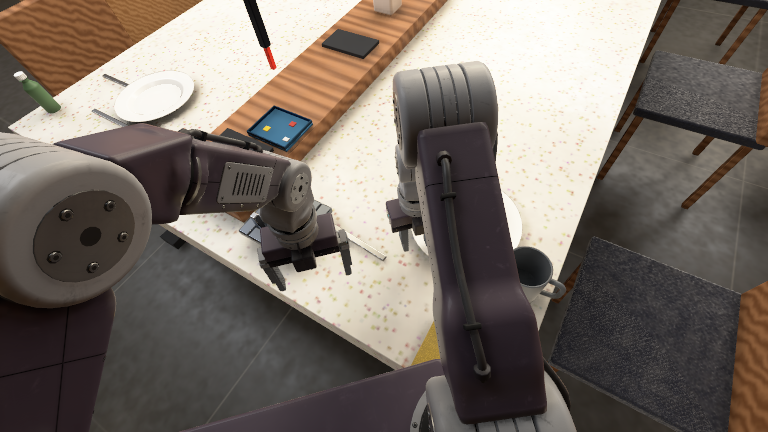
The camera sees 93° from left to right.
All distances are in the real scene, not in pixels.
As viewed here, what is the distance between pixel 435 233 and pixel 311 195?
256mm

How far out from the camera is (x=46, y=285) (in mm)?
198

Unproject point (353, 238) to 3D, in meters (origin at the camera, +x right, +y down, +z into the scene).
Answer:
(-0.073, 0.054, 0.881)

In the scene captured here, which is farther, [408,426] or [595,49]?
[595,49]

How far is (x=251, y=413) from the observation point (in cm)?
42.9

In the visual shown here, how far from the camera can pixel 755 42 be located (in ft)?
8.006

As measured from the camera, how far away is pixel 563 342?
40.87 inches

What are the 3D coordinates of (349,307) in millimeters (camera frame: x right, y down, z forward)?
(-74, 197, 795)

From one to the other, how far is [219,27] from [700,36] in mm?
3042

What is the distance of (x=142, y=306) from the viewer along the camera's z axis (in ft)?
5.573

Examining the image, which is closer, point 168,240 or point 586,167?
point 586,167

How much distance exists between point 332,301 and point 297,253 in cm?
29.3

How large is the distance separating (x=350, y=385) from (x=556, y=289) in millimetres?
1417

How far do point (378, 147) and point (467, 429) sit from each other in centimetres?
86.0

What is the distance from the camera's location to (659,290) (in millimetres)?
1101

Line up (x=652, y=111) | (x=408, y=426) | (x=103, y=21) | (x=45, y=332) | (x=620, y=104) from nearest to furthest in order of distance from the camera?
(x=45, y=332), (x=408, y=426), (x=620, y=104), (x=652, y=111), (x=103, y=21)

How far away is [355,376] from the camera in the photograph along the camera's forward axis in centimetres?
146.8

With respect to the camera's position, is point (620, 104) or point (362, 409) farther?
point (620, 104)

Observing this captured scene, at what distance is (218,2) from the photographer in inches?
62.71

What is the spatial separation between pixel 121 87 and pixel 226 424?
1340mm

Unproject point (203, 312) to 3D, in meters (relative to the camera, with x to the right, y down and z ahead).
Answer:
(-0.814, 0.435, 1.662)

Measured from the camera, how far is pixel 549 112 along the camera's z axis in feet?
3.547

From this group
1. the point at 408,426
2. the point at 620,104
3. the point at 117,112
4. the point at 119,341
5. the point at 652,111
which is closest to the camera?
the point at 408,426
